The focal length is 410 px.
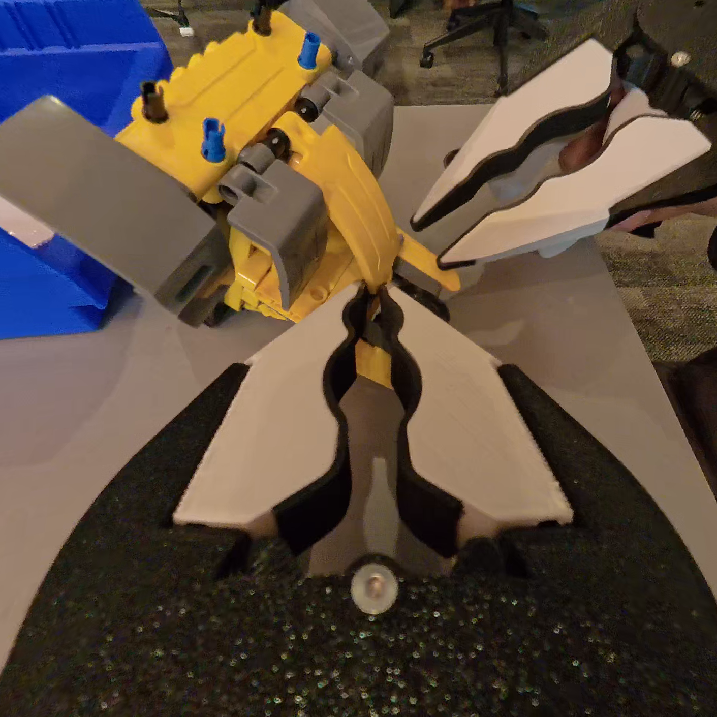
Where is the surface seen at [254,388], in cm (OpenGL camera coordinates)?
(-2.2, -0.6, -9.0)

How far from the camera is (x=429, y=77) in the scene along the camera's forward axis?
5.601 feet

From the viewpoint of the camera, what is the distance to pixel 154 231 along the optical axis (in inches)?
3.58

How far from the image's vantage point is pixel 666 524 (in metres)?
0.06

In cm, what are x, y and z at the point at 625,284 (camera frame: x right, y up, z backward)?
(77.2, 21.6, -113.0)

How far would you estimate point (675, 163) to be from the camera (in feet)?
0.45

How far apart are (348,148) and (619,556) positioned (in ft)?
0.39

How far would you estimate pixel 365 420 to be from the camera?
18.7 centimetres

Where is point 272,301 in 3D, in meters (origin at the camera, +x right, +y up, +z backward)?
(-0.031, 0.021, -0.148)

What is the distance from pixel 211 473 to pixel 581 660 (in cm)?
5.8

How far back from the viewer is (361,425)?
186mm

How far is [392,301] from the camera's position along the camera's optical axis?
0.12 m

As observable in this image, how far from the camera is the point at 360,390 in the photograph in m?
0.19

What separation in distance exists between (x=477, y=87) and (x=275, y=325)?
1.93m

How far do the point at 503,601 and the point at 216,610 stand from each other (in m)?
0.04

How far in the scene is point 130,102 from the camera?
0.23m

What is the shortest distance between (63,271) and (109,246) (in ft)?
0.32
